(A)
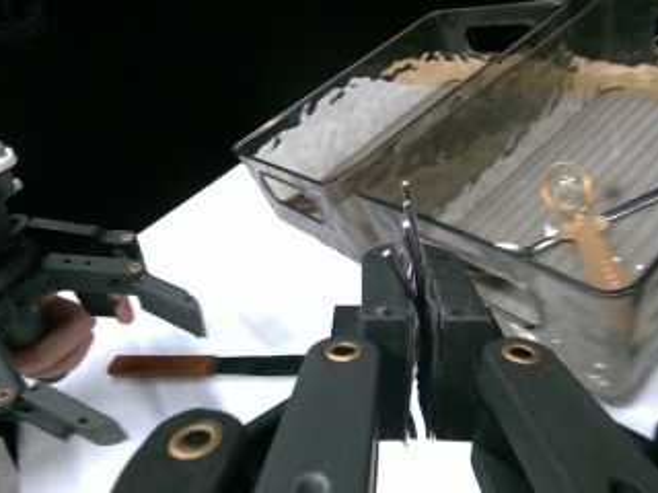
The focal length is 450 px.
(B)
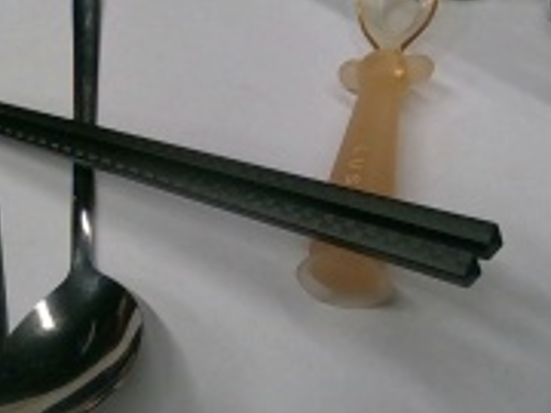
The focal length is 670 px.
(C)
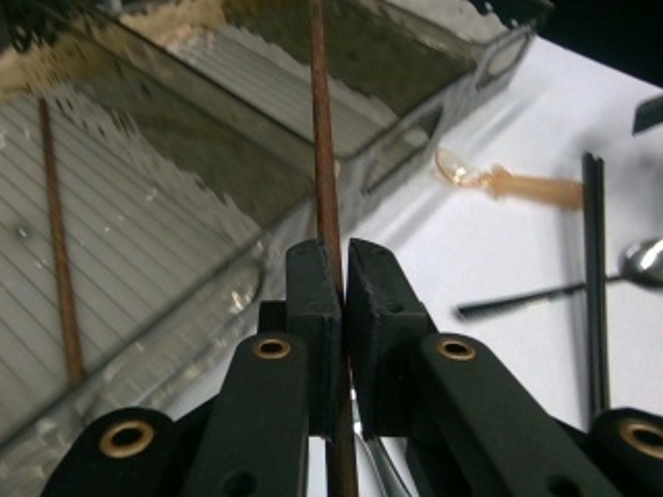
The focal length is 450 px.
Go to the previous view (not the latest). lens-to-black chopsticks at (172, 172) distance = 16.2 cm.
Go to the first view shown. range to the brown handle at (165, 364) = 31.8 cm.
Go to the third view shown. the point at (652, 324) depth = 28.7 cm.
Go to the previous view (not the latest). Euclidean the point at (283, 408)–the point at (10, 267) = 8.1 cm.
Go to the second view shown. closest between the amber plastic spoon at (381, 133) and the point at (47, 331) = The point at (47, 331).
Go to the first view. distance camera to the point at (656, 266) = 14.0 cm.
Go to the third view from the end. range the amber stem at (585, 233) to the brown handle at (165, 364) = 28.3 cm.
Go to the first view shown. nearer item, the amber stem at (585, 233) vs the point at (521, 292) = The point at (521, 292).
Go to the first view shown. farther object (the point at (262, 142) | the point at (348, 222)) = The point at (262, 142).
